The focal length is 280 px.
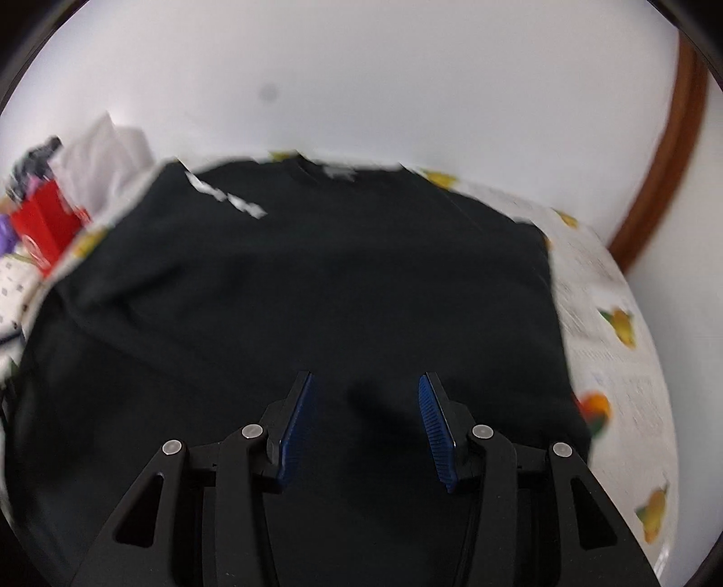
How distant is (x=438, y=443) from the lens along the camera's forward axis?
80 millimetres

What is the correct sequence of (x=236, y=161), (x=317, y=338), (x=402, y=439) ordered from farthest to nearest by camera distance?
(x=236, y=161) → (x=317, y=338) → (x=402, y=439)

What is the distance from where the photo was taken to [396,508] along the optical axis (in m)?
0.122

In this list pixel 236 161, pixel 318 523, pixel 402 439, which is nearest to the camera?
pixel 318 523

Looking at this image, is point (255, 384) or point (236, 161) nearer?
point (255, 384)

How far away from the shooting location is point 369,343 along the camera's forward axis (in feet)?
0.618

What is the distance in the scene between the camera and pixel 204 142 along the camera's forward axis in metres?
0.371

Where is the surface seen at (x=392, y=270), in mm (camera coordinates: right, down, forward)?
(21, -31, 235)

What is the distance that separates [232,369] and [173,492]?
0.423 feet

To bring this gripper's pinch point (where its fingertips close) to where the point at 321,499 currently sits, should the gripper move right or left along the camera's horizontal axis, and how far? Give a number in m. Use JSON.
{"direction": "left", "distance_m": 0.026}

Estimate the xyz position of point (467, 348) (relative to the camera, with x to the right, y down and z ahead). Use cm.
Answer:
(7.2, 3.0, 19.1)

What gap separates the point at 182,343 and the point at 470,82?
1.450ft

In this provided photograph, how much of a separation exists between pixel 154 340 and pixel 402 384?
0.188 meters

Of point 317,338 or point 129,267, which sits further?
point 129,267

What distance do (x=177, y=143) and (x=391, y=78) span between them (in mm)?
399

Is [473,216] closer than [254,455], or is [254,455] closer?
[254,455]

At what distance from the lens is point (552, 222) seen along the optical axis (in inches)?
13.92

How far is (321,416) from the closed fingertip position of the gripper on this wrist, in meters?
0.047

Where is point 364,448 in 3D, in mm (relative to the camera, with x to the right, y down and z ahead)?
(-1, 80, 145)

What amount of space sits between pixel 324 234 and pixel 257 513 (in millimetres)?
237

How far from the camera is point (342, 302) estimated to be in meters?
0.208

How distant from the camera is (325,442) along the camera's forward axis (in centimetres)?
14.5

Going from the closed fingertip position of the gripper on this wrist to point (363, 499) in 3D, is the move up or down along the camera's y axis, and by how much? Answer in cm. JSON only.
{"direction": "down", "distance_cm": 6.6}

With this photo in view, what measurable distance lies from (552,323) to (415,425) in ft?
0.513

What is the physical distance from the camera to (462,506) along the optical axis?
0.408ft

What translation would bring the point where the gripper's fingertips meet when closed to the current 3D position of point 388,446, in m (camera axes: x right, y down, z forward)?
(0.011, 0.043, 0.017)

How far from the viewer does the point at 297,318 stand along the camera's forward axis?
0.640ft
